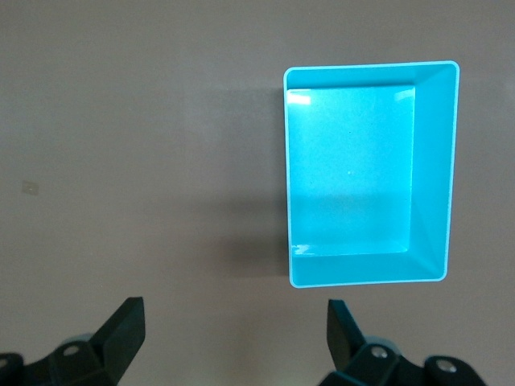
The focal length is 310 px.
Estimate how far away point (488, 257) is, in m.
0.57
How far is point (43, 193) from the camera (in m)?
0.55
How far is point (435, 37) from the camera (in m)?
0.51
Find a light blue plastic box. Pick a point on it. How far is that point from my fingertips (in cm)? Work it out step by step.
Where the fingertips would meet: at (239, 307), depth ≈ 16.4 cm
Light blue plastic box: at (434, 172), depth ≈ 48.5 cm
Forward = object depth - fingertip depth = 48.5 - 16.4 = 32.1 cm
Right of the fingertips ≈ 28.6 cm
Down from the fingertips ≈ -9.4 cm
Straight-line distance = sqrt(forward^2 + right^2 + down^2) = sqrt(32.1^2 + 28.6^2 + (-9.4)^2) = 44.0 cm
